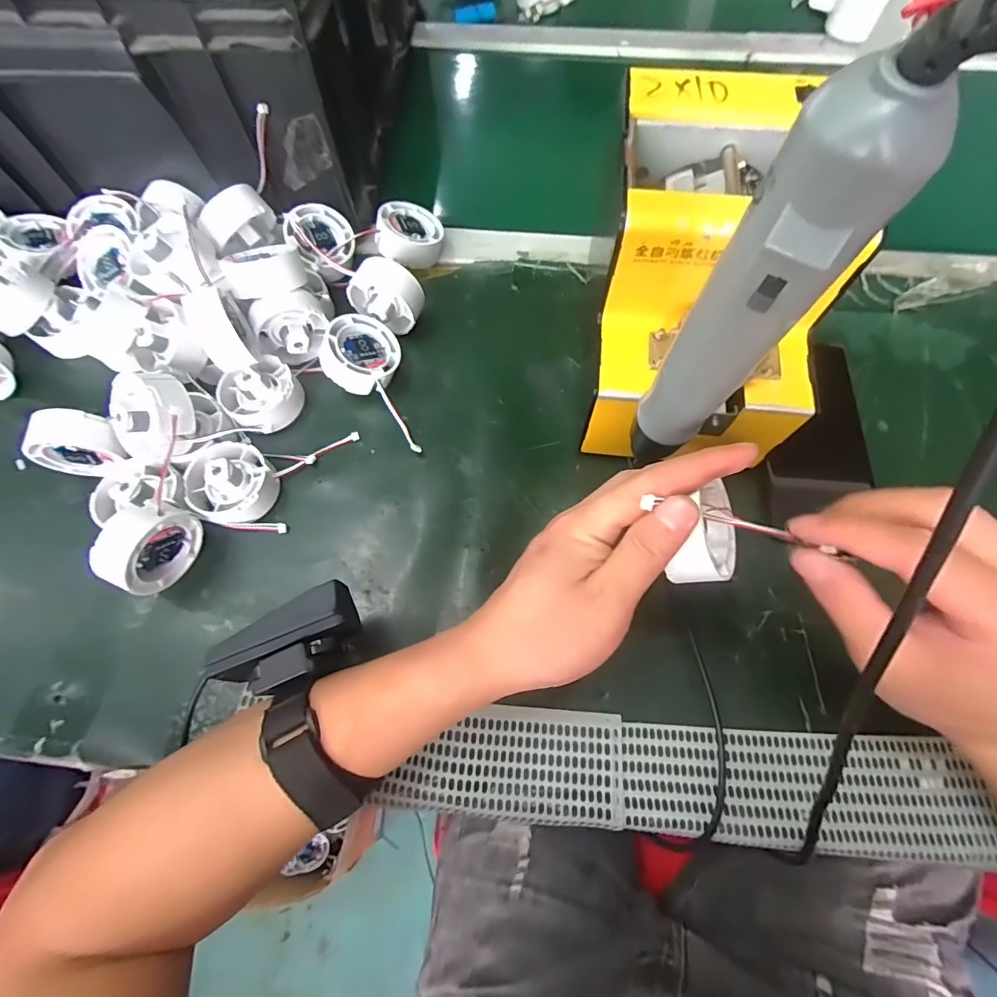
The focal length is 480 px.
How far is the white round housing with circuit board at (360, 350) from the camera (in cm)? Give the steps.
Endpoints: (318, 354), (401, 354)
Physical size ≈ 6.3 cm
Apparent size = 401 - 318 = 83 px
Distance = focal length × physical size / apparent size = 480 × 6.3 / 83 = 36.4 cm
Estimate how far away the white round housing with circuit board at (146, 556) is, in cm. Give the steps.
Endpoints: (89, 551), (200, 551)
Physical size ≈ 6.9 cm
Apparent size = 200 - 89 = 111 px
Distance = focal length × physical size / apparent size = 480 × 6.9 / 111 = 29.8 cm
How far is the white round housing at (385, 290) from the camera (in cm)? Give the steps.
Endpoints: (353, 273), (421, 313)
Physical size ≈ 6.1 cm
Apparent size = √((421 - 353)² + (313 - 273)²) = 79 px
Distance = focal length × physical size / apparent size = 480 × 6.1 / 79 = 37.1 cm
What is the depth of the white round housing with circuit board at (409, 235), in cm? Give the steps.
Endpoints: (374, 235), (444, 235)
Physical size ≈ 6.0 cm
Apparent size = 444 - 374 = 70 px
Distance = focal length × physical size / apparent size = 480 × 6.0 / 70 = 41.1 cm
